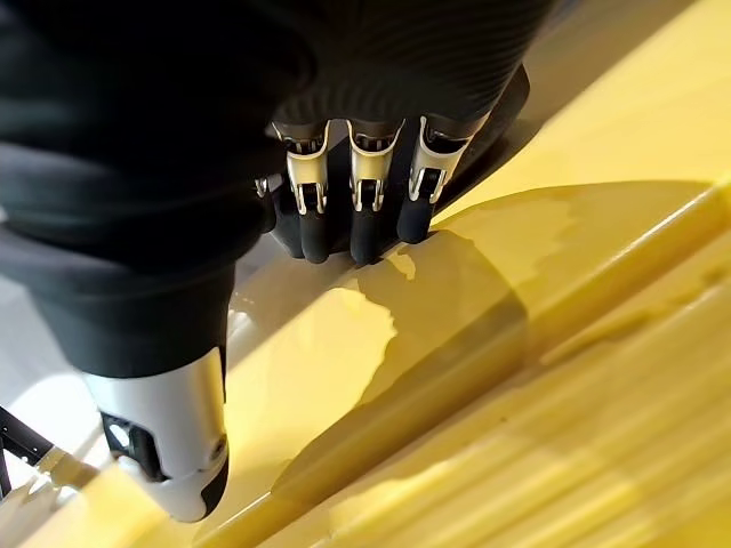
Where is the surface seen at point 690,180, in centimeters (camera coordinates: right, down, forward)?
(9.3, -3.0, 9.7)

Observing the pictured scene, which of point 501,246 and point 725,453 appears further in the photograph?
point 501,246

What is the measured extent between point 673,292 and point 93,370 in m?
0.125

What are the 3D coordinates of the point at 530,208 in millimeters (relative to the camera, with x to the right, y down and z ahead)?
(64, -29, 127)

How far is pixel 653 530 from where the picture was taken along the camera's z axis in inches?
2.65

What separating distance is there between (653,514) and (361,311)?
0.100 meters

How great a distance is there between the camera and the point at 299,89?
0.058m

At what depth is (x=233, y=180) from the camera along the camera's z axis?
5.3cm

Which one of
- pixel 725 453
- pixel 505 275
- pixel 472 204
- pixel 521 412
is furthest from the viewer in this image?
pixel 472 204

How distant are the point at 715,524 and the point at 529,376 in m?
0.041

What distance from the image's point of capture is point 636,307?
0.287 ft

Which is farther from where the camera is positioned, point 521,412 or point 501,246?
point 501,246

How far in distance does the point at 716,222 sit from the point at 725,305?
29 mm

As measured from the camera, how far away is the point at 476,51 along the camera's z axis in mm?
64

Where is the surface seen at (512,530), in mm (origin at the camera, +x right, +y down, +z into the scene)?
(36, 53, 80)

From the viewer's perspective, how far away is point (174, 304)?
61 mm

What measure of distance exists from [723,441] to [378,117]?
95mm

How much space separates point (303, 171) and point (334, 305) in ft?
0.188

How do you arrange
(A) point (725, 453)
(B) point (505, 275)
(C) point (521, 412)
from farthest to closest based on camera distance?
(B) point (505, 275) > (C) point (521, 412) > (A) point (725, 453)

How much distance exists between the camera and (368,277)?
6.22 inches

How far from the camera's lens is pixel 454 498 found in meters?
0.088

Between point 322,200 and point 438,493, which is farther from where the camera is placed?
point 322,200

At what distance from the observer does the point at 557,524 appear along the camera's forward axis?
0.251ft
